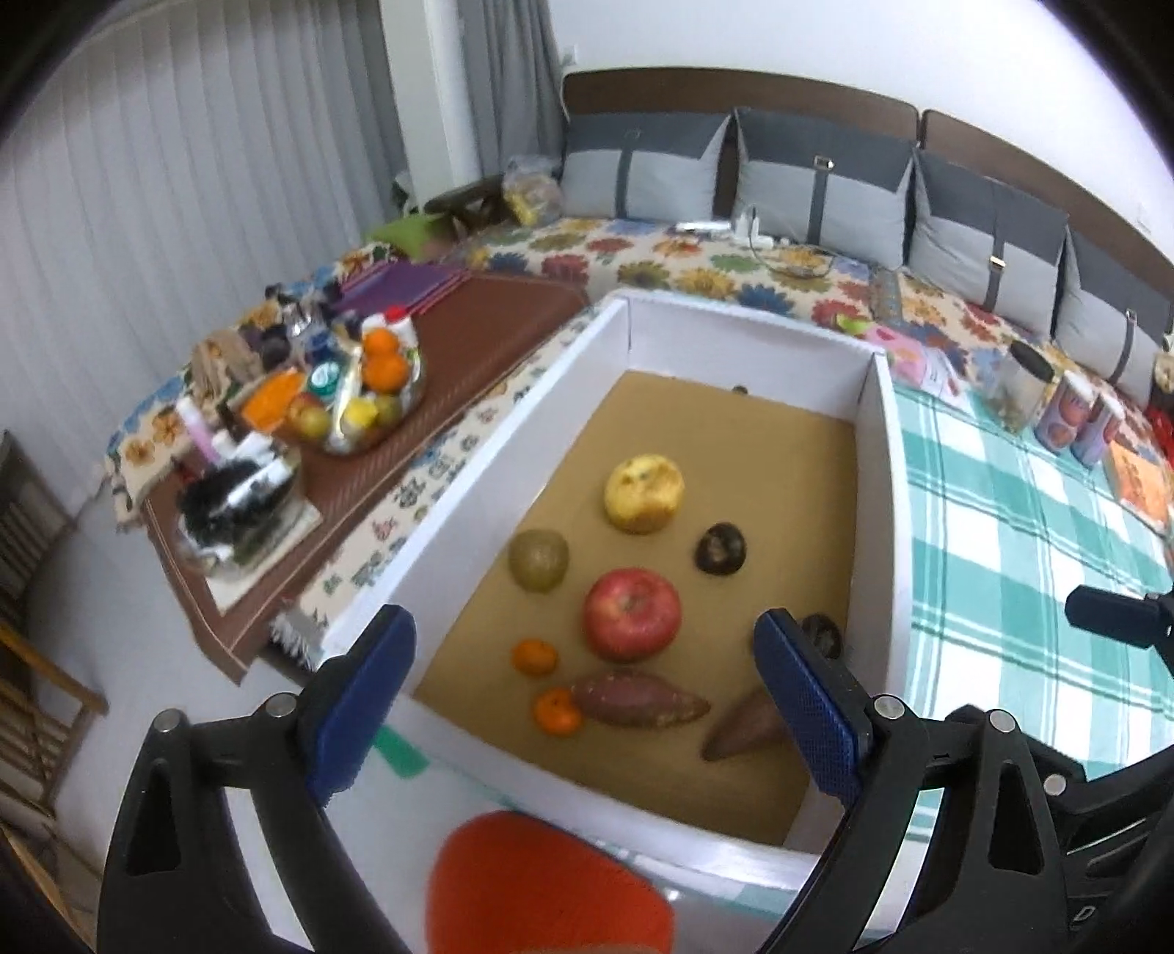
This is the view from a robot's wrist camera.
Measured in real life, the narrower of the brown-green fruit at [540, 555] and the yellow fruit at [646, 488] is the brown-green fruit.
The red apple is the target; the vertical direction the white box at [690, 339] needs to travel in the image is down.
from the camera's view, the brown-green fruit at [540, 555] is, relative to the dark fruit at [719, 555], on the left.
